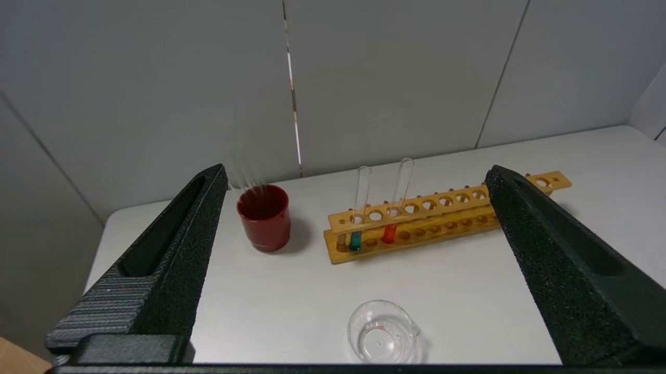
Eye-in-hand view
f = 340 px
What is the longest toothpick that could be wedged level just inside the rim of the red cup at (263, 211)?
About 7.2 centimetres
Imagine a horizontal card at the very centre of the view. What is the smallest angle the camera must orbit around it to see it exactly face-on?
About 44 deg
